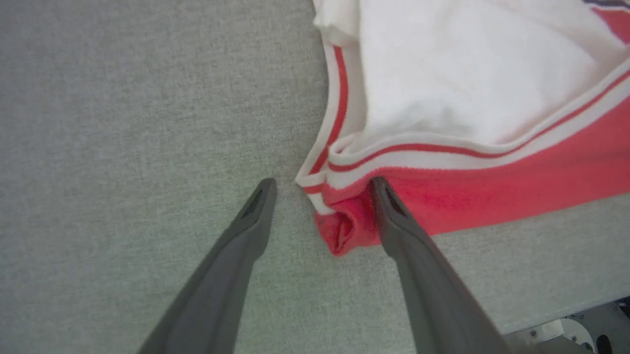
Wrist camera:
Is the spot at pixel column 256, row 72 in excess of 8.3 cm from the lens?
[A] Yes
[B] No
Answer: A
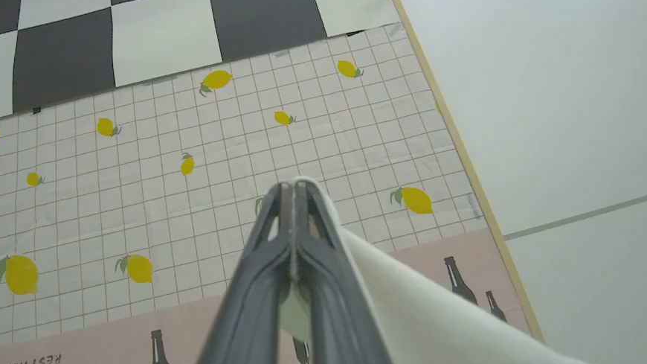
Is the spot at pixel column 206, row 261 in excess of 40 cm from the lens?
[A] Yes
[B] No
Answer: A
